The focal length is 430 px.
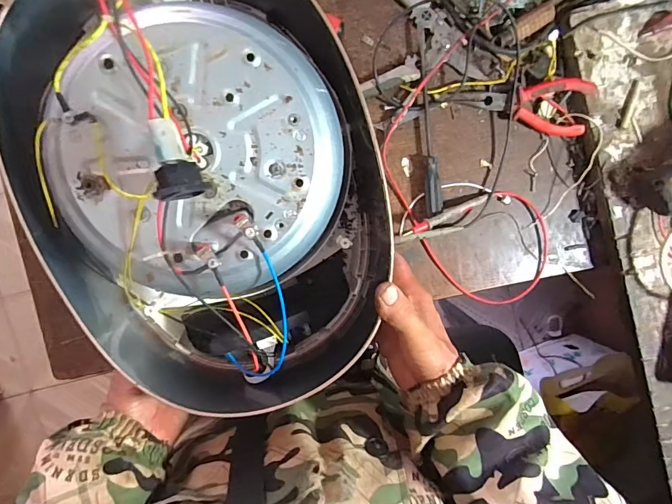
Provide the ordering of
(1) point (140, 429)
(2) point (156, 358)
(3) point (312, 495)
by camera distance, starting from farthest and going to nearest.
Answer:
(2) point (156, 358) → (1) point (140, 429) → (3) point (312, 495)

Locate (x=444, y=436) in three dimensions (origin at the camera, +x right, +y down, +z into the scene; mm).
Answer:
(90, 153, 357)

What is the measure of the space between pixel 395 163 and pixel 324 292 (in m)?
0.170

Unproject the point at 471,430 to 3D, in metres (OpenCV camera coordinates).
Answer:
(0.109, 0.143, 0.343)

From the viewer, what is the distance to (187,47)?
0.951 feet

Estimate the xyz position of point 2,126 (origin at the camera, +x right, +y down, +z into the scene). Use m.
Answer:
(-0.233, -0.087, 0.298)

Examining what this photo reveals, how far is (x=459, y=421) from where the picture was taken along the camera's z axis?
1.156 feet

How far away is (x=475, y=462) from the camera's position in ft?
1.114

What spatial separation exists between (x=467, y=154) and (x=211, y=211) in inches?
12.40

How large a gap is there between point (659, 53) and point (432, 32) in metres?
0.246

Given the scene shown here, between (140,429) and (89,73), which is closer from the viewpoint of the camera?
(89,73)

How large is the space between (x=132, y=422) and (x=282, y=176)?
243mm

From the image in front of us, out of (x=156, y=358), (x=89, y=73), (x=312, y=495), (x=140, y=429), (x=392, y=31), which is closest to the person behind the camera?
(x=89, y=73)

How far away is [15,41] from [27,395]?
4.313ft

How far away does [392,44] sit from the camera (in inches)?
18.95

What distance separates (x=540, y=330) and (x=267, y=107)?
1.278 m

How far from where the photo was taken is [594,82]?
18.36 inches

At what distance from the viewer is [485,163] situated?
1.616 feet

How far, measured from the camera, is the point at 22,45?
0.303 metres

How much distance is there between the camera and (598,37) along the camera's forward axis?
46.1cm

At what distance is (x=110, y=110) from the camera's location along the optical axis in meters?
0.291

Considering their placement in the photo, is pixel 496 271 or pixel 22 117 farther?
pixel 496 271

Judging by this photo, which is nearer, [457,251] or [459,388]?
[459,388]
